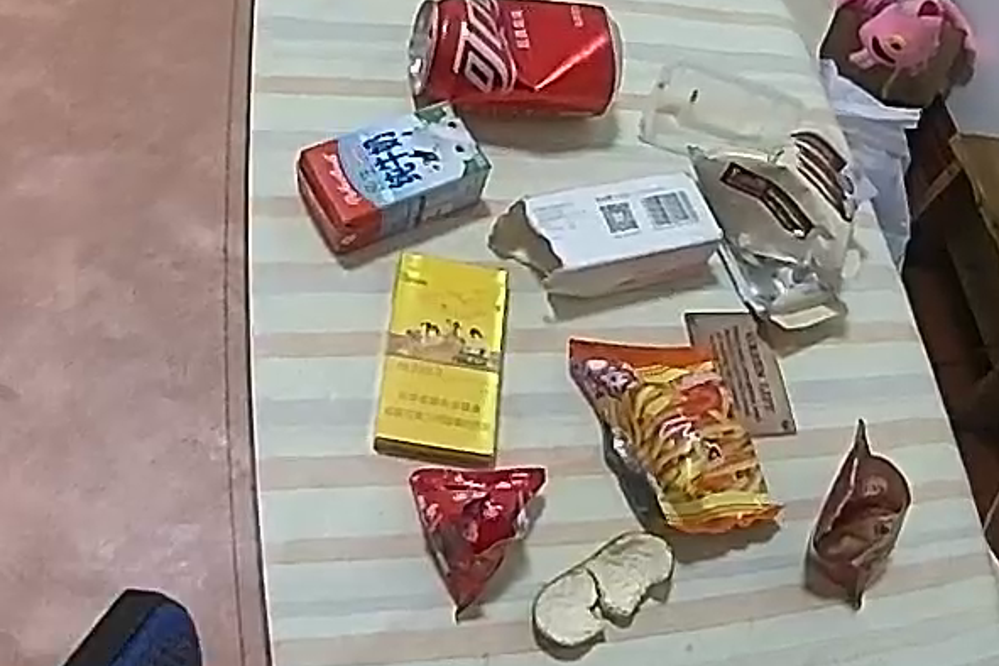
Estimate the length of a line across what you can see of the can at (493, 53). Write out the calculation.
Actual size ~ 11.4 cm
Edge pixels: (409, 49), (617, 60)
Apparent size = sqrt((617 - 409)**2 + (60 - 49)**2) = 208 px
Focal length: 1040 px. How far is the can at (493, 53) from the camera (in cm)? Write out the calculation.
Distance = focal length * actual size / apparent size = 1040 * 11.4 / 208 = 57.0 cm
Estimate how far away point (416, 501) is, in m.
0.45
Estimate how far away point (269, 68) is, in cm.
54.4
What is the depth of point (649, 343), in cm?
53.6
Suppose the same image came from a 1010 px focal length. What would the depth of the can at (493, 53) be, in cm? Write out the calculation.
Distance = focal length * actual size / apparent size = 1010 * 11.4 / 208 = 55.4 cm
